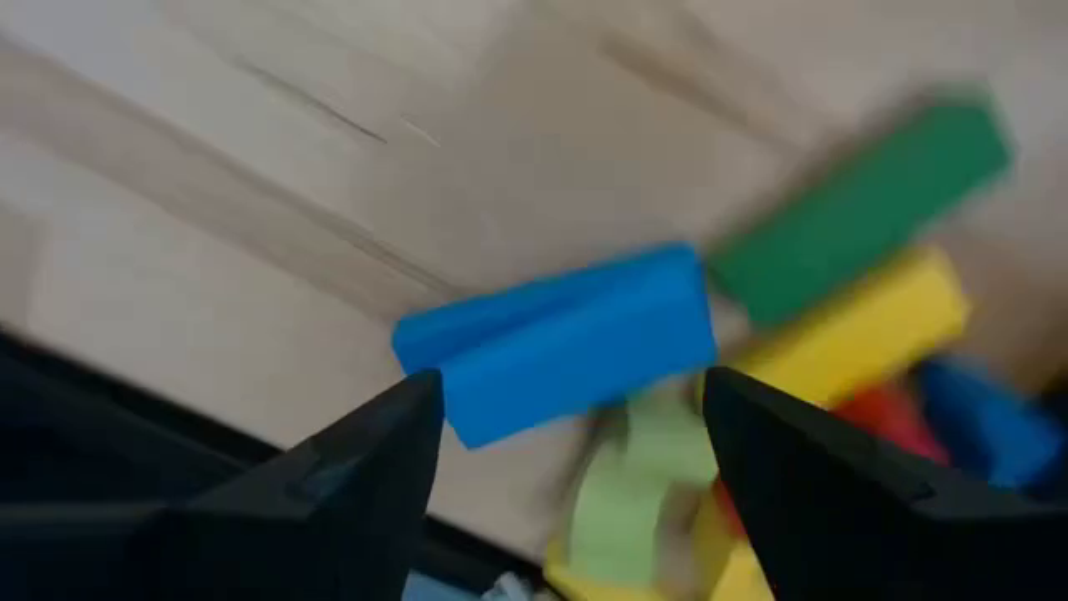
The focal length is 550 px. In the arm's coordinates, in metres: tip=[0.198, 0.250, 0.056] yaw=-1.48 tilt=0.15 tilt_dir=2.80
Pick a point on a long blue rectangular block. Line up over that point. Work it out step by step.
Long blue rectangular block: at (559, 348)
Spot straight below the gripper: (586, 314)
Offset right in the picture ≈ -0.007 m
Offset up in the picture ≈ -0.008 m
Picture right, in the arm's axes = (cos(yaw), sin(yaw)) = (cos(-1.48), sin(-1.48)) = (0.091, -0.996)
Picture up, in the arm's axes = (-sin(yaw), cos(yaw)) = (0.996, 0.091)
Move = offset right · picture right + offset up · picture up = -0.007 · (0.091, -0.996) + (-0.008) · (0.996, 0.091) = (-0.009, 0.006) m
Target = tip + move = (0.198, 0.250) + (-0.009, 0.006) = (0.189, 0.256) m
Distance to move = √((-0.009)² + 0.006²) = 0.011 m
Lined up to begin with (within 0.02 m)? 0.011 < 0.02, so yes
